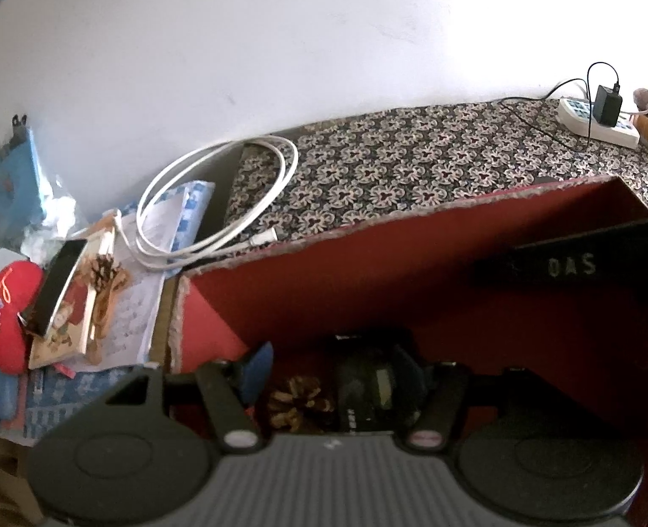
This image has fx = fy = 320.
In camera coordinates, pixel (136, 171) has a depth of 51.2cm.
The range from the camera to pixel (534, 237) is 17.8cm.
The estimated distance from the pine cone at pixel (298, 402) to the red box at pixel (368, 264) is 9.9cm.
